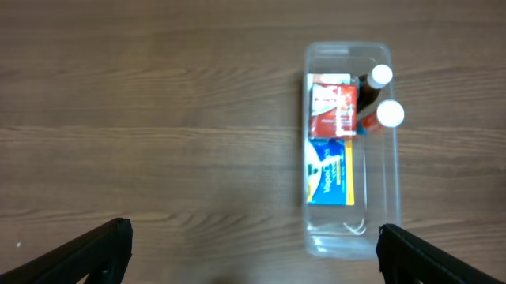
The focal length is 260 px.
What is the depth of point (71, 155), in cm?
49.7
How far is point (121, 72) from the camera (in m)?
0.521
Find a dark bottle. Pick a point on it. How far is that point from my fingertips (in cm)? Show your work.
Where the fingertips would meet: at (252, 233), depth: about 9.5 cm
Dark bottle: at (375, 80), depth: about 37.2 cm
Forward = object depth - fingertip depth = 37.2 - 9.5 = 27.7 cm
Right of the fingertips: about 17.7 cm
Down from the fingertips: about -12.5 cm
Total distance = sqrt(forward^2 + right^2 + down^2) = sqrt(27.7^2 + 17.7^2 + (-12.5)^2) = 35.2 cm
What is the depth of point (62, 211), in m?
0.480
